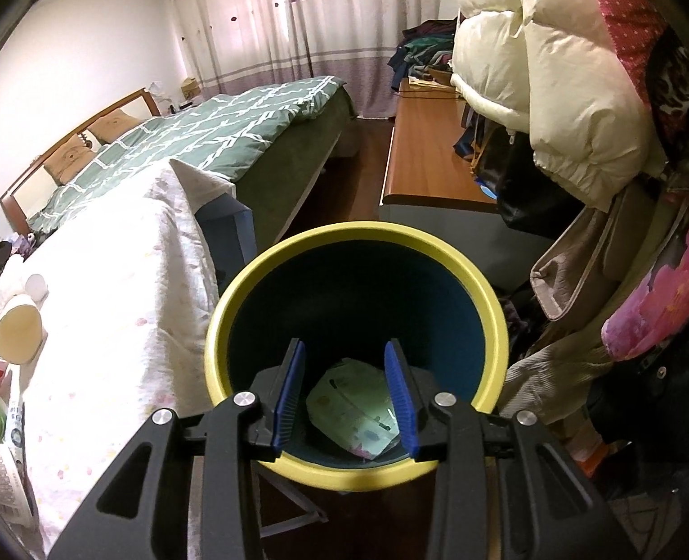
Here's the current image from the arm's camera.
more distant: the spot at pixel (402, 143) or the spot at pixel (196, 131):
The spot at pixel (196, 131).
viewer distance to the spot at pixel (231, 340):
219 millimetres.
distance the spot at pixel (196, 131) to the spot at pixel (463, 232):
1418 millimetres.
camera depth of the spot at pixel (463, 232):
544 millimetres.
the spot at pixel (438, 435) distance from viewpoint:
69 millimetres.
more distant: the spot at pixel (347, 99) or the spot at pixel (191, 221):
The spot at pixel (347, 99).
